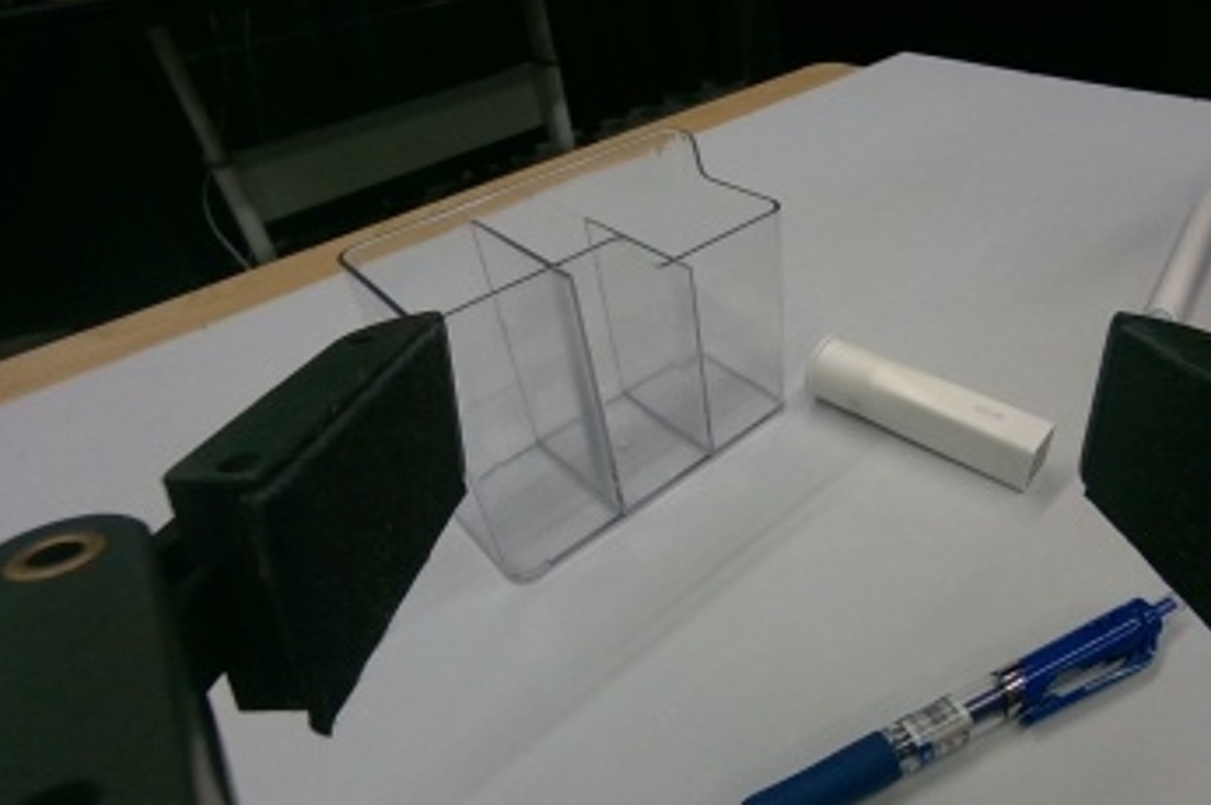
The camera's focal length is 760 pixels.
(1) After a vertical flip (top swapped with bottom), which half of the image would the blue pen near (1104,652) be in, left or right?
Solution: right
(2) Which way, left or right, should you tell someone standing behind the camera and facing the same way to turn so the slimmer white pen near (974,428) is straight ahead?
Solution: right
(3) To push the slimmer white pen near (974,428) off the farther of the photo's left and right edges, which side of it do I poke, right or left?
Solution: right
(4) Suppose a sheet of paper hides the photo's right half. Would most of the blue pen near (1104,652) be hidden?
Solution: yes
